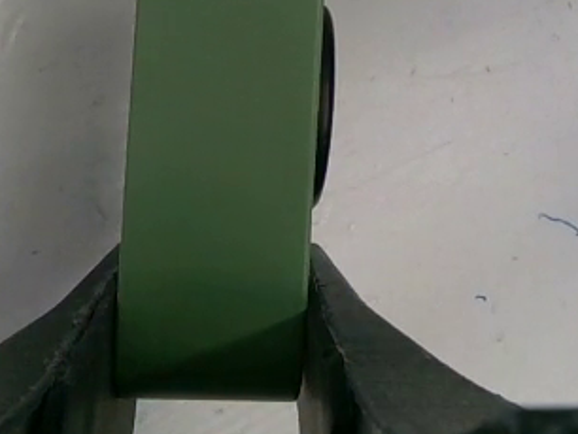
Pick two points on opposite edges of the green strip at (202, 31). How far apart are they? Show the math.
Actual span ≈ 2.8 cm
Opposite edges: (137, 28), (320, 39)
Span in pixels = √((320 − 137)² + (39 − 28)²) = 183 px
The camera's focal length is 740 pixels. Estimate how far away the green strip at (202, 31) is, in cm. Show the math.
Depth = focal length × actual span / span in pixels = 740 × 2.8 / 183 = 11.3 cm
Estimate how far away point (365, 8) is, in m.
0.22
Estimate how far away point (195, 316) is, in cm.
11.0
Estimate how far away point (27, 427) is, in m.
0.07
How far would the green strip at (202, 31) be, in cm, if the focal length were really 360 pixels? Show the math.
Depth = focal length × actual span / span in pixels = 360 × 2.8 / 183 = 5.5 cm
